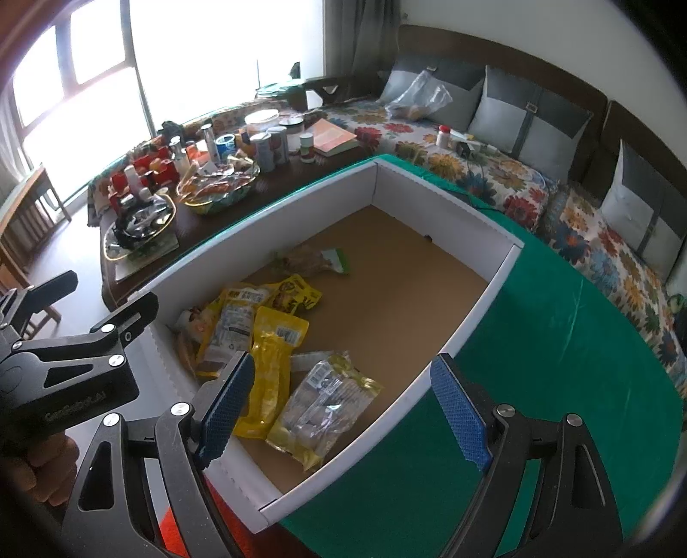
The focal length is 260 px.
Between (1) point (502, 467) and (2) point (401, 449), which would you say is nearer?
(1) point (502, 467)

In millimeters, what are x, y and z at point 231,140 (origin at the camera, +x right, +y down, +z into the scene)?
(-350, -465, 715)

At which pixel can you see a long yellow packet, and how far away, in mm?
(270, 365), 290 mm

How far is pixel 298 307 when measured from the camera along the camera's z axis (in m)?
0.377

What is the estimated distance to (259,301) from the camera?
337 millimetres

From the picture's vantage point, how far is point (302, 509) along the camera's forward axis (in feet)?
0.705

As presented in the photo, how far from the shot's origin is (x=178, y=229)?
0.607 metres

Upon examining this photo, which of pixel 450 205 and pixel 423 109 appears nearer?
pixel 450 205

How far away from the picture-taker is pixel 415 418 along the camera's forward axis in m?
0.283

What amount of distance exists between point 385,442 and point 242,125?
1.283 metres

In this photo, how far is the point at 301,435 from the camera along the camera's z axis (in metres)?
0.238

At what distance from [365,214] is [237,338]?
1.104 ft

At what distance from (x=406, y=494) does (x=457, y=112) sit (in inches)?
56.33

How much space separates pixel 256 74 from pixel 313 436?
3.266m

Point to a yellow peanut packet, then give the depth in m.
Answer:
(234, 322), 0.320 m

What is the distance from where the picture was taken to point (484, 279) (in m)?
0.413

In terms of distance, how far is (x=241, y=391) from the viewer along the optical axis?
0.307 ft

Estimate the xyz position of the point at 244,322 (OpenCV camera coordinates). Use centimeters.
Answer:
(-12.2, 4.9, 32.0)

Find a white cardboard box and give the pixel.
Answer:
[472, 301]

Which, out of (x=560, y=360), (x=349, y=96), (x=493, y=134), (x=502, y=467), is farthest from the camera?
(x=349, y=96)
